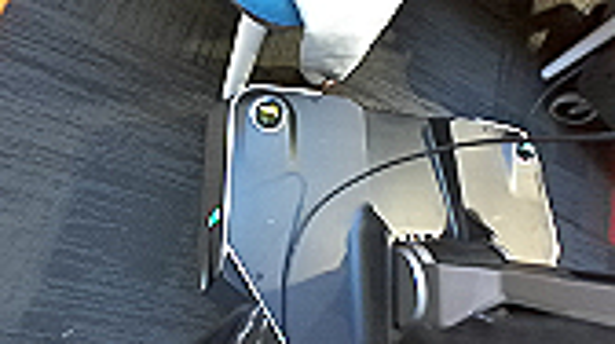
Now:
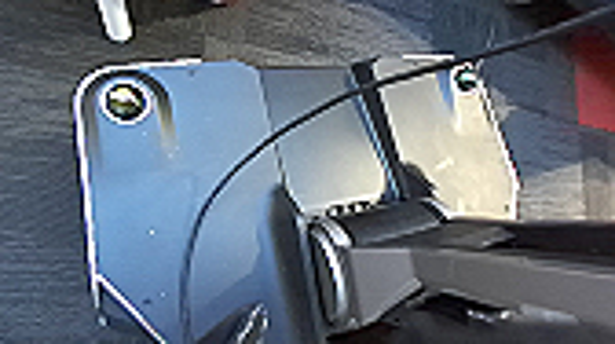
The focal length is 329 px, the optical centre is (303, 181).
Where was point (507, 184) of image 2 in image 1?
[548, 245]
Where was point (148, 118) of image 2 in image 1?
[280, 131]
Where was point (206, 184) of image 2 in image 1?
[316, 192]
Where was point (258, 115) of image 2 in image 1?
[359, 144]
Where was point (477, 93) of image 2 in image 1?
[533, 163]
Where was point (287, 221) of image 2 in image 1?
[376, 235]
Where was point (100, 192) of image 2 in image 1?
[239, 180]
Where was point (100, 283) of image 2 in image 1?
[228, 252]
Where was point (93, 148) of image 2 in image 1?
[239, 146]
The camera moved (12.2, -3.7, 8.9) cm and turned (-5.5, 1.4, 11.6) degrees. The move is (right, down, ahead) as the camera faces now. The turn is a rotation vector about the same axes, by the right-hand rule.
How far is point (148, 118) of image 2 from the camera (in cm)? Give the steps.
In image 1: (280, 131)
Lens distortion: small
With the camera's turn undone = (280, 131) rotated by (5.5, -1.4, -11.6) degrees = (258, 105)
Parallax in x = 258 - 148 = 110 px
Pixels from centre = 258 - 303 = -45 px
Depth = (focal length · move right - pixels from centre · move ahead) / parallax = (329 · 12.2 - (-45) · 8.9) / 110 = (4013.8 - (-400.5)) / 110 = 4414.3 / 110 = 40.1 cm
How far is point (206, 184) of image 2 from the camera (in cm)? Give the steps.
In image 1: (316, 192)
Lens distortion: small
With the camera's turn undone = (316, 192) rotated by (5.5, -1.4, -11.6) degrees = (307, 159)
Parallax in x = 307 - 206 = 101 px
Pixels from centre = 307 - 303 = 4 px
Depth = (focal length · move right - pixels from centre · move ahead) / parallax = (329 · 12.2 - 4 · 8.9) / 101 = (4013.8 - 35.6) / 101 = 3978.2 / 101 = 39.4 cm
